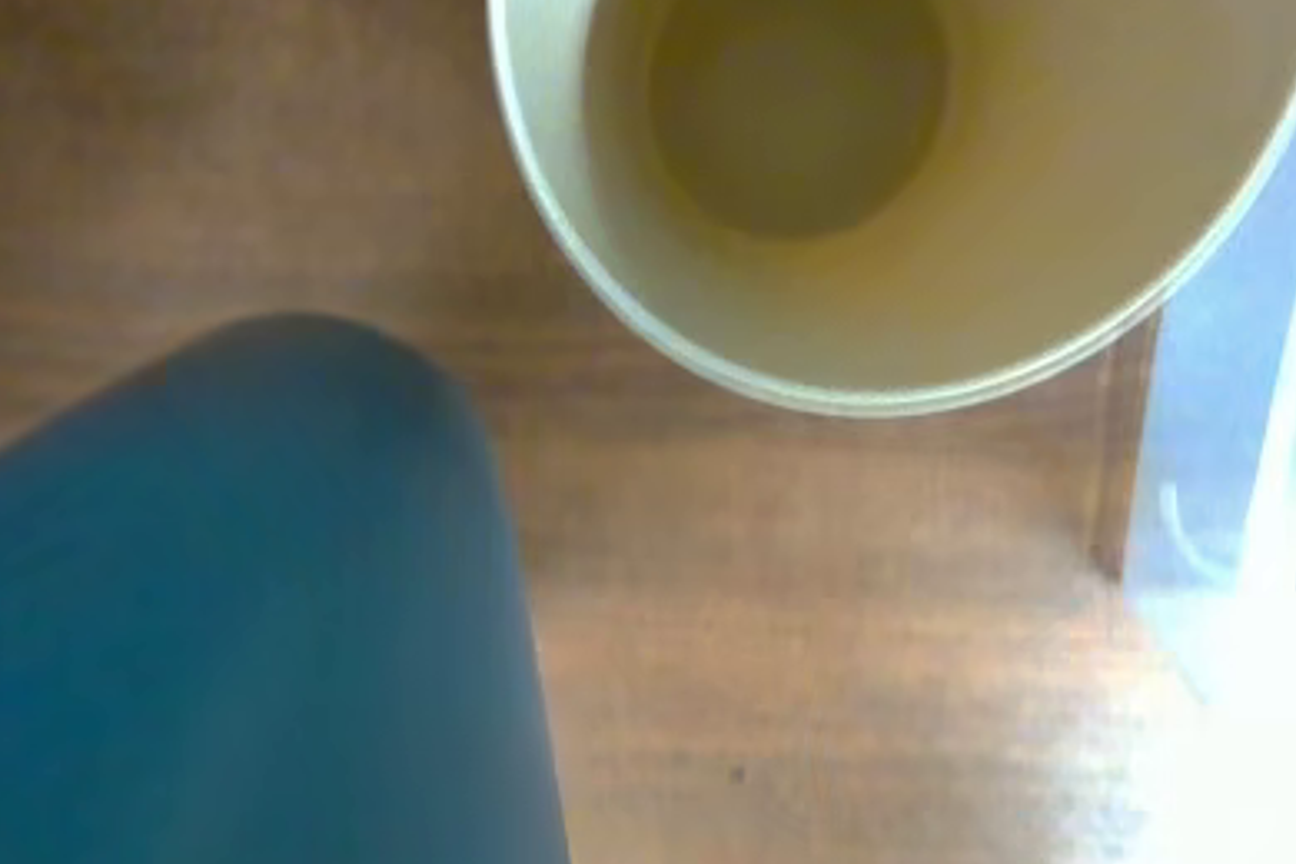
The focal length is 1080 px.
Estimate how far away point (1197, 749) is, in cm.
32.3
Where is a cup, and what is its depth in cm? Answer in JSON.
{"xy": [892, 164], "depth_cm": 27.4}
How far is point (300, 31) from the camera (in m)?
0.279
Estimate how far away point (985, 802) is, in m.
0.336
